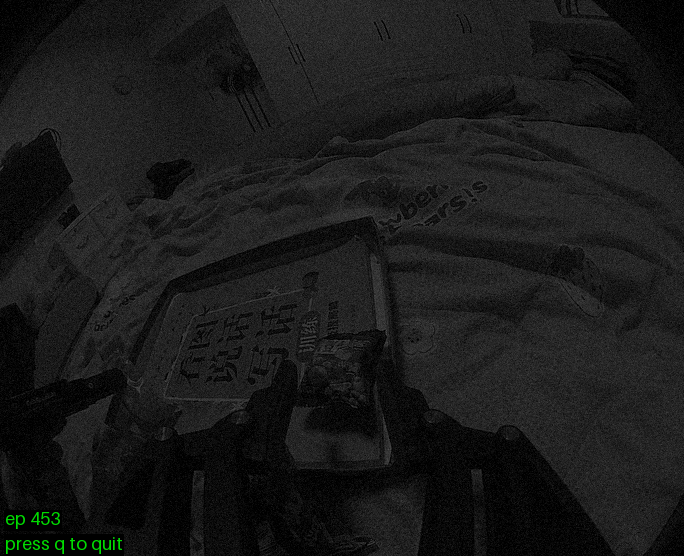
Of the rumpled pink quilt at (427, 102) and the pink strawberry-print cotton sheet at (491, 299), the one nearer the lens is the pink strawberry-print cotton sheet.
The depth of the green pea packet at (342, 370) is 149 mm.
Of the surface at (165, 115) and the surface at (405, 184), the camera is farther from the surface at (165, 115).
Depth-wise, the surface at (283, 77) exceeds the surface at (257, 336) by 1501 mm.
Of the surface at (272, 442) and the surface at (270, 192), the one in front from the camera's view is the surface at (272, 442).
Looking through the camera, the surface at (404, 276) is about 229 mm away.
